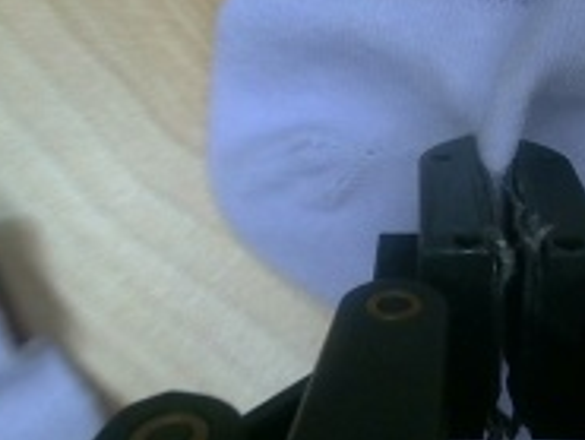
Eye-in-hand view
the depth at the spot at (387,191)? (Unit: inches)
4.0 in
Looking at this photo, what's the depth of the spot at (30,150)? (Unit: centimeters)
13.7 cm
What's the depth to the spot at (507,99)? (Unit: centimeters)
9.1 cm
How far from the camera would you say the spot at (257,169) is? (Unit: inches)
4.2 in
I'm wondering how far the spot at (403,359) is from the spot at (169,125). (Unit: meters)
0.081 m
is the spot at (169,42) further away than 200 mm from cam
no
